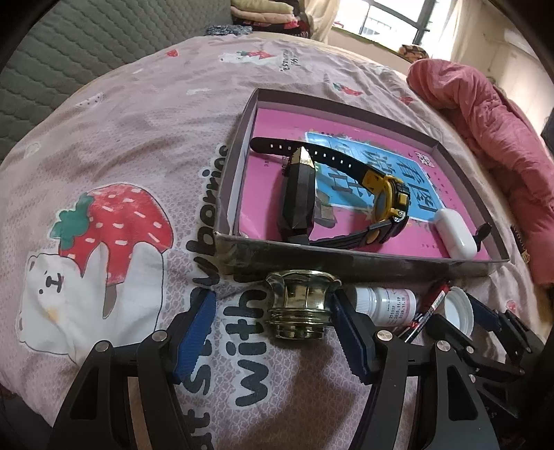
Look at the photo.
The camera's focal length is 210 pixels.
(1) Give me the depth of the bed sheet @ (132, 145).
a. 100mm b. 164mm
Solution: b. 164mm
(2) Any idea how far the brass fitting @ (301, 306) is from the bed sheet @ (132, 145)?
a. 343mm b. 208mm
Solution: b. 208mm
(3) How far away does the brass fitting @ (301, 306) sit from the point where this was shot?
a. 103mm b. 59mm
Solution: a. 103mm
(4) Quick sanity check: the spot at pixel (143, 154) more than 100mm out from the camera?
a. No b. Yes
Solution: b. Yes
